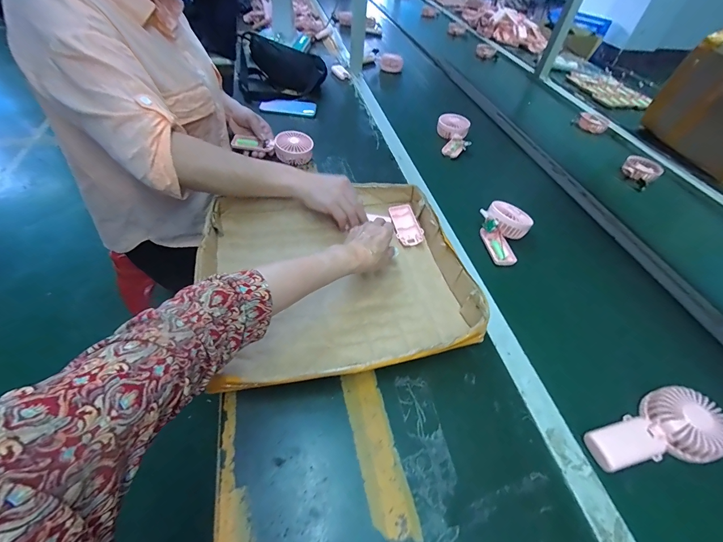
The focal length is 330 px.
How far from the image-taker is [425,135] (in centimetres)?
97.9

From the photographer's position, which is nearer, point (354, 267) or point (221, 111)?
point (354, 267)

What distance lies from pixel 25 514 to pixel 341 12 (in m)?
2.357

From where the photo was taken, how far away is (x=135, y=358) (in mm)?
232

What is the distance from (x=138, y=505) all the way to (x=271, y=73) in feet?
4.287

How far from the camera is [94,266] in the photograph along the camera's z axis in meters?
1.706

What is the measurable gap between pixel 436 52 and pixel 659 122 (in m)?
1.206

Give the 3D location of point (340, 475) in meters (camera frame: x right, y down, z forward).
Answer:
(-0.024, 0.235, 0.379)

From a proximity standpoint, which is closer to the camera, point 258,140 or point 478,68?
point 258,140

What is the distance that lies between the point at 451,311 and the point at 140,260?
79.7 centimetres

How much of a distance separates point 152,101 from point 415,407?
1.946 feet

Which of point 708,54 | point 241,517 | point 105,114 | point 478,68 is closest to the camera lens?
point 241,517

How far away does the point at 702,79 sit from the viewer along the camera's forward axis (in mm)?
976

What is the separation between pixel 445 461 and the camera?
0.401m

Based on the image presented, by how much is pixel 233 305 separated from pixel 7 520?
7.81 inches

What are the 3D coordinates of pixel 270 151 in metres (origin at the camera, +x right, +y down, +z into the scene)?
(-0.221, -0.291, 0.800)

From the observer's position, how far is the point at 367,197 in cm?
67.2

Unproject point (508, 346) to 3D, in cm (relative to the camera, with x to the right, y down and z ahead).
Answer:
(22.8, 11.7, 51.2)

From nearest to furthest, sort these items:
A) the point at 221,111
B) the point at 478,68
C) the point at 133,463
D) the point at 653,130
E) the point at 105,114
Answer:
the point at 133,463 < the point at 105,114 < the point at 221,111 < the point at 653,130 < the point at 478,68

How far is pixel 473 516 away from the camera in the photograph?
367 mm

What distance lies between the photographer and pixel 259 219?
638 mm

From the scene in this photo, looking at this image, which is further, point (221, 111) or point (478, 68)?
point (478, 68)

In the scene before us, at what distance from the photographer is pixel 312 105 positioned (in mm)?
1041
